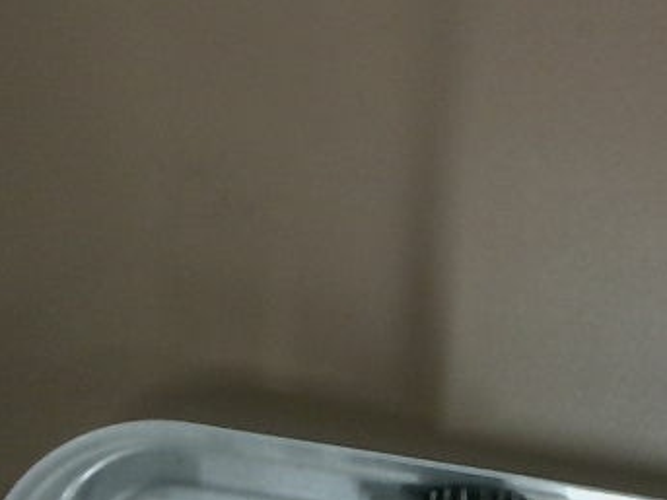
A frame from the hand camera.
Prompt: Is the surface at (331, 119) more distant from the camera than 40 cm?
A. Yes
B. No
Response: B

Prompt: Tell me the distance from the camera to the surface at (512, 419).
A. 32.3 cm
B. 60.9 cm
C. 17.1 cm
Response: C

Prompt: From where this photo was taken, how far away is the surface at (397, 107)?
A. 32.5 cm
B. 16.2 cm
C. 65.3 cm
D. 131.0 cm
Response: B

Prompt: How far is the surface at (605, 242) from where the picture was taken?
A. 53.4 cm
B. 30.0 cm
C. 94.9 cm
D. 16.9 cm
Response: D

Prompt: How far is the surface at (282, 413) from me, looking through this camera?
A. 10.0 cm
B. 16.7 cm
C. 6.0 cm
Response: B

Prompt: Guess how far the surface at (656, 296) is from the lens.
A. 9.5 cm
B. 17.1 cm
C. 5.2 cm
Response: B

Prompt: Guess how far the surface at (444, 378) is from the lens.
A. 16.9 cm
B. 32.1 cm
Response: A

